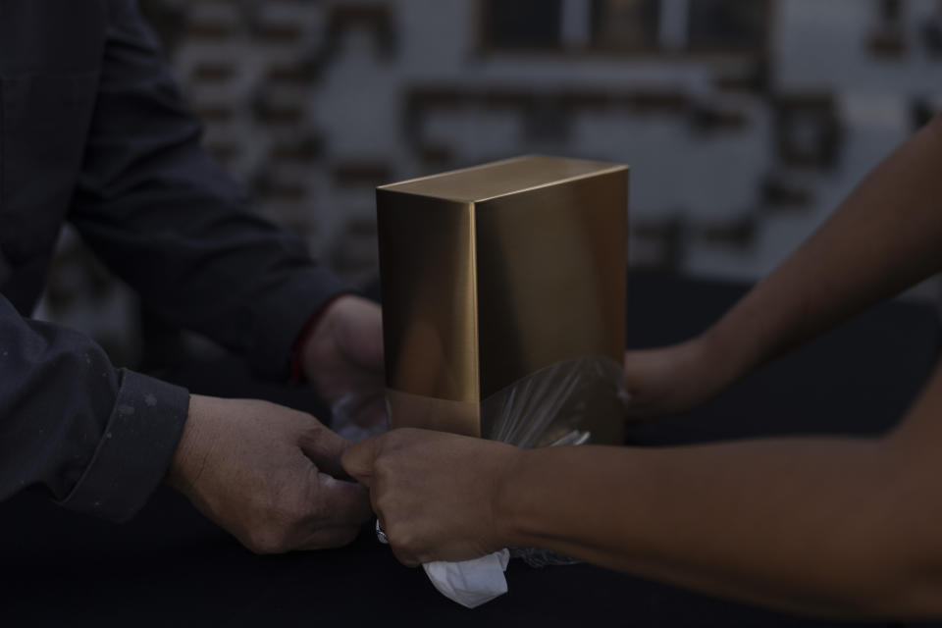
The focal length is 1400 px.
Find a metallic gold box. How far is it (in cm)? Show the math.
Position in the image: (506, 299)
Edge pixels: (506, 160), (506, 439)
Size in the image = 439 − 160 = 279 px
Real size ≈ 17.5 cm
Distance from the camera = focal length × real size / size in the image = 1400 × 17.5 / 279 = 87.8 cm
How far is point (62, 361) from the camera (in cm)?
84.0
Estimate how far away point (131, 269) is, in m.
1.203
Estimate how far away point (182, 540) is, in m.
0.906
